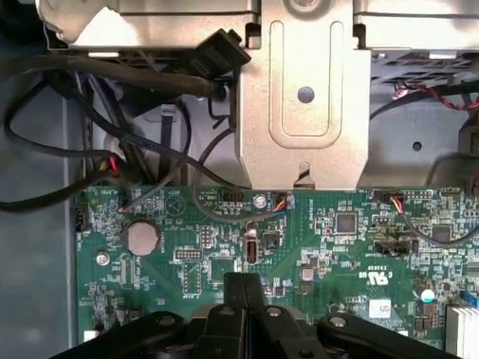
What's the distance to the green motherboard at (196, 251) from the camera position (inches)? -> 8.9 inches
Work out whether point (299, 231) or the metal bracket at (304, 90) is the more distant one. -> point (299, 231)
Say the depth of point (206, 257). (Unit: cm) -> 22.7 centimeters
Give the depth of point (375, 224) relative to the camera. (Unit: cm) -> 23.1 centimeters
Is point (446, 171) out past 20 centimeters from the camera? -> yep
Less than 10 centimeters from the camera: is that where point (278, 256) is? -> nope
